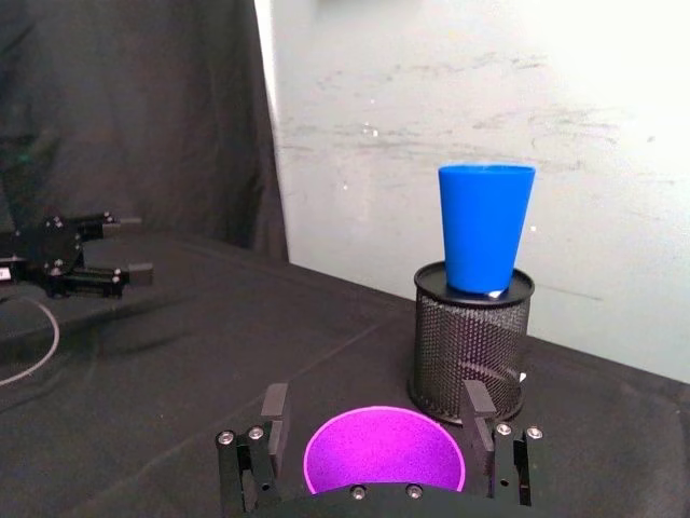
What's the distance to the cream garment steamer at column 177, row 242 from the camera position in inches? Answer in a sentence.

I can't see the cream garment steamer here.

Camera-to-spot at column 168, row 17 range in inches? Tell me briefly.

Close to 31.3 inches.

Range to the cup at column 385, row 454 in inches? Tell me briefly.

7.8 inches or so.

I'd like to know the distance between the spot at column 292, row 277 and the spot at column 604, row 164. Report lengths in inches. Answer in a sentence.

That's roughly 17.8 inches.

